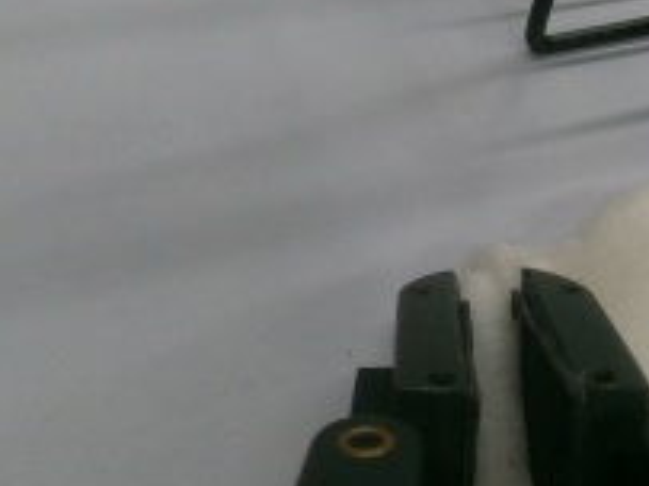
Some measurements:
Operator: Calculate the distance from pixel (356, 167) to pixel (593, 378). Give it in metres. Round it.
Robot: roughly 0.08 m
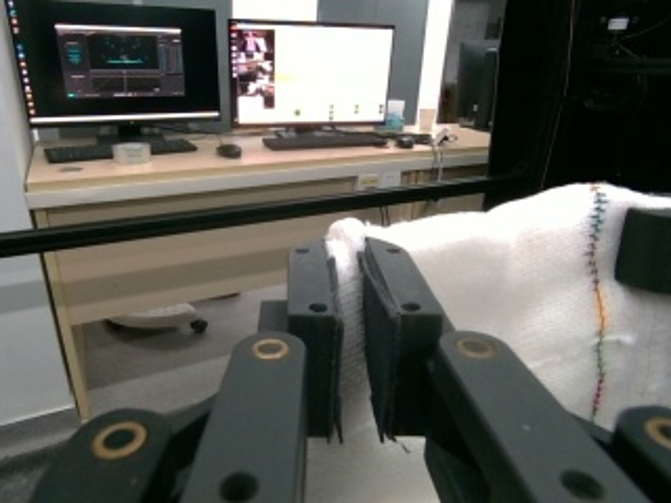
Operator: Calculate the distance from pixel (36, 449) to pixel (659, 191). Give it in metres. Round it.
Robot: roughly 1.84 m
